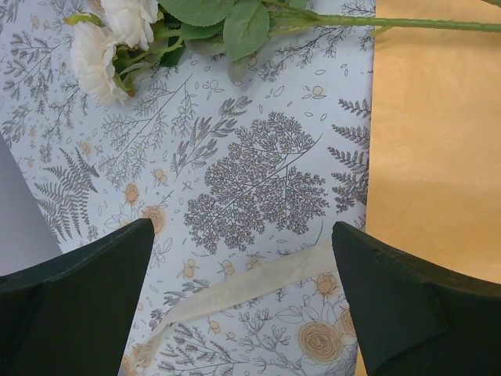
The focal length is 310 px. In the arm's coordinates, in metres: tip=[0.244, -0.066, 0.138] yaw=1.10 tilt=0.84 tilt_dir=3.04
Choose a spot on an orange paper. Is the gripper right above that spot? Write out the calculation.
Orange paper: pixel (434, 207)
Where the gripper would land: (297, 197)
Gap right in the image ~ 0.100 m
Gap up in the image ~ -0.001 m
Image right, in the arm's axes = (cos(yaw), sin(yaw)) = (cos(1.10), sin(1.10)) = (0.454, 0.891)
Image up, in the arm's axes = (-sin(yaw), cos(yaw)) = (-0.891, 0.454)
Move = gap right * image right + gap up * image up = 0.100 * (0.454, 0.891) + (-0.001) * (-0.891, 0.454) = (0.046, 0.089) m
Target = tip + move = (0.244, -0.066) + (0.046, 0.089) = (0.290, 0.023) m
Length of the move = sqrt(0.046**2 + 0.089**2) = 0.100 m
Lined up (within 0.02 m)? 0.100 >= 0.02, so no
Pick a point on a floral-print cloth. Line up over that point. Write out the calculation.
Floral-print cloth: pixel (244, 170)
Where the gripper would land: (297, 197)
Gap right in the image ~ -0.049 m
Gap up in the image ~ 0.022 m
Image right, in the arm's axes = (cos(yaw), sin(yaw)) = (cos(1.10), sin(1.10)) = (0.454, 0.891)
Image up, in the arm's axes = (-sin(yaw), cos(yaw)) = (-0.891, 0.454)
Move = gap right * image right + gap up * image up = -0.049 * (0.454, 0.891) + 0.022 * (-0.891, 0.454) = (-0.042, -0.034) m
Target = tip + move = (0.244, -0.066) + (-0.042, -0.034) = (0.202, -0.100) m
Length of the move = sqrt((-0.042)**2 + (-0.034)**2) = 0.054 m
Already lined up (within 0.02 m)? 0.054 >= 0.02, so no
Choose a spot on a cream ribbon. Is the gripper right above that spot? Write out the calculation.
Cream ribbon: pixel (301, 265)
Where the gripper would land: (297, 197)
Gap right in the image ~ 0.005 m
Gap up in the image ~ -0.060 m
Image right, in the arm's axes = (cos(yaw), sin(yaw)) = (cos(1.10), sin(1.10)) = (0.454, 0.891)
Image up, in the arm's axes = (-sin(yaw), cos(yaw)) = (-0.891, 0.454)
Move = gap right * image right + gap up * image up = 0.005 * (0.454, 0.891) + (-0.060) * (-0.891, 0.454) = (0.056, -0.023) m
Target = tip + move = (0.244, -0.066) + (0.056, -0.023) = (0.300, -0.089) m
Length of the move = sqrt(0.056**2 + (-0.023)**2) = 0.061 m
Lined up (within 0.02 m)? 0.061 >= 0.02, so no
